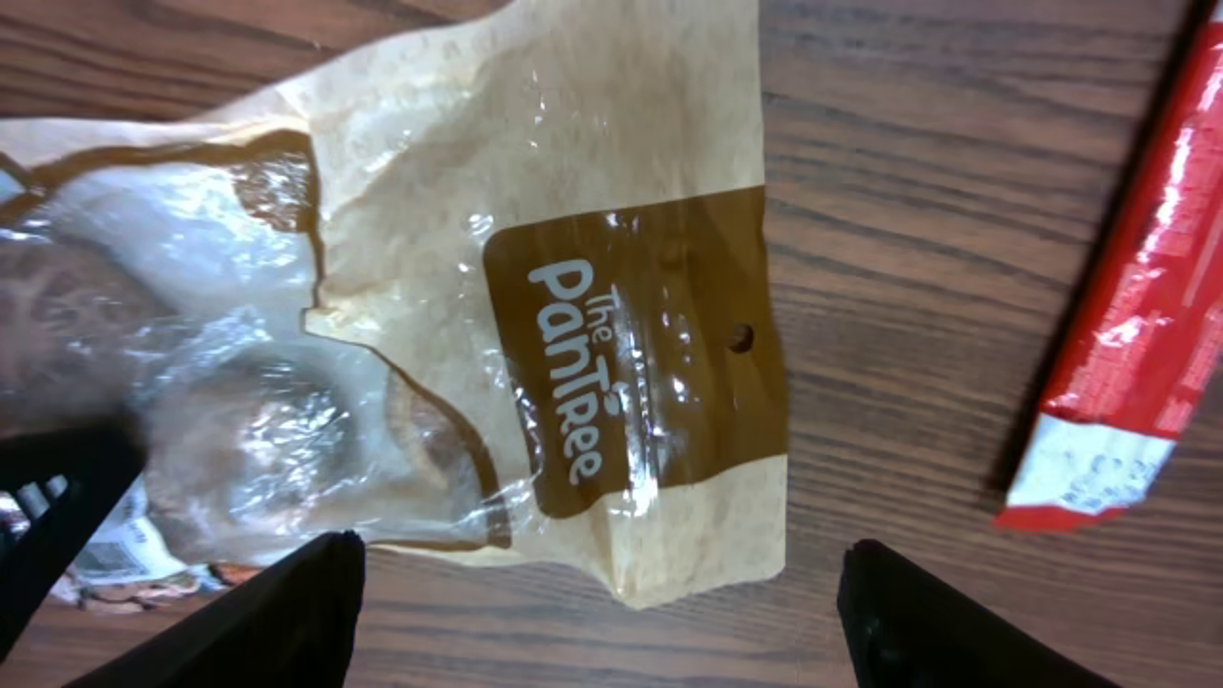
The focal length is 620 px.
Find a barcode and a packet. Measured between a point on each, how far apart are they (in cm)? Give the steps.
Barcode: at (104, 560), depth ≈ 16.8 cm
Packet: at (444, 360), depth ≈ 14.5 cm
Offset across the image ≈ 11.4 cm
Depth offset = 16.8 − 14.5 = 2.3 cm
Total distance = √(offset across the image² + depth offset²) = √(11.4² + 2.3²) = 11.6 cm
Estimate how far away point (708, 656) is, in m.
0.190
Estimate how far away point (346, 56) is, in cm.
13.9
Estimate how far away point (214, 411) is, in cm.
15.2
